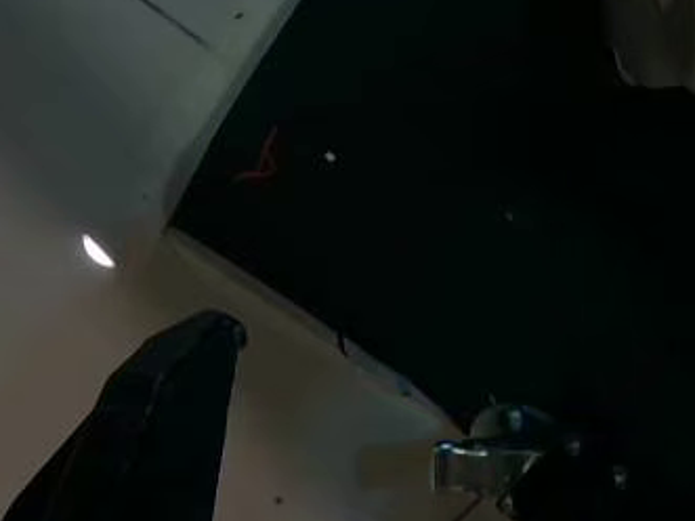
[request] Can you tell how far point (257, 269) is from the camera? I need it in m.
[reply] 0.635m
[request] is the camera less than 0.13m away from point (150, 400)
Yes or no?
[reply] yes
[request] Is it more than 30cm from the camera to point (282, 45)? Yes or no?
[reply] yes
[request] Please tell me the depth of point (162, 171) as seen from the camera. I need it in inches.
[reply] 24.0in
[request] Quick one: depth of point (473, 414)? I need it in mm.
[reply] 680mm
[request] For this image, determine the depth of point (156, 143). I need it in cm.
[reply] 60.3cm
